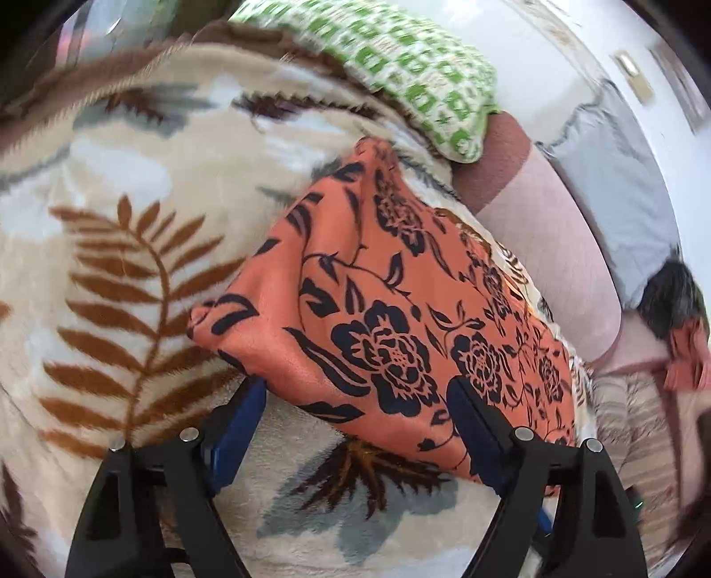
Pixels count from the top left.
* **depth of the pink bolster at (556, 249):** 0.465 m.
* **line length pixel (285, 132) to the pink bolster at (556, 249):** 0.562 m.
* **pixel (255, 134) z distance from camera:** 0.201 m.
* **pixel (557, 202) z distance from camera:** 0.430 m.
* **which nearer pixel (157, 344) or pixel (212, 136):** Pixel (157, 344).
* **more remote of pixel (440, 334) and pixel (285, 132):** Pixel (285, 132).
